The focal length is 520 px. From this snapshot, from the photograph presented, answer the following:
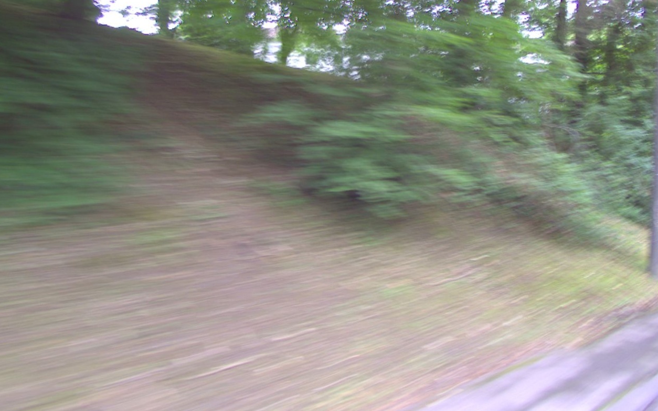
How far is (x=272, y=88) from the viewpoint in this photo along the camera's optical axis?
31.2 feet

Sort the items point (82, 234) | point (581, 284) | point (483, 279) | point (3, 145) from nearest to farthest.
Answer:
point (82, 234) < point (3, 145) < point (483, 279) < point (581, 284)

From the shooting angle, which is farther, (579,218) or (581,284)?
(579,218)

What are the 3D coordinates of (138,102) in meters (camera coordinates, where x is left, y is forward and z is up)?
(2.52, 6.74, 1.31)

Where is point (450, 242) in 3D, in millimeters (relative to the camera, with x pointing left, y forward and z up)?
(-1727, 7560, -516)

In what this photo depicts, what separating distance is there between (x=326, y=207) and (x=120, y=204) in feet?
8.42

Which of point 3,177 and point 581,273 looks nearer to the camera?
point 3,177

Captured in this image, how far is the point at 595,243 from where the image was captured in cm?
1013

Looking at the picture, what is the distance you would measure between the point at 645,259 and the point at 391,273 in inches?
260

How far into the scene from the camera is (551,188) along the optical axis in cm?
950

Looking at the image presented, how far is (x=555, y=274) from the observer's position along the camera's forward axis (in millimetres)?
7606

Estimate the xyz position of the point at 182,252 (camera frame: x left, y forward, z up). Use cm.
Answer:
(133, 464, -41)

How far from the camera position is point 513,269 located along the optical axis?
7.41m

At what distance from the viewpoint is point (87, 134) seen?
471cm

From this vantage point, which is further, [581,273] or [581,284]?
[581,273]

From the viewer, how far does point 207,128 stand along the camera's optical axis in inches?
272

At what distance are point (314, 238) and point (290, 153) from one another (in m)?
1.91

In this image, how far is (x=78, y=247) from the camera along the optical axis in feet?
13.4

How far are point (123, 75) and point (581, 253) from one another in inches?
310

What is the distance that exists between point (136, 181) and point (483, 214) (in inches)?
228

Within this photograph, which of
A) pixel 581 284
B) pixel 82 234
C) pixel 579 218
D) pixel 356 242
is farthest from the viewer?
pixel 579 218

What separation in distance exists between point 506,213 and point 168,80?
613 cm

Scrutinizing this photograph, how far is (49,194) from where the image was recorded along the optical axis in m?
4.04
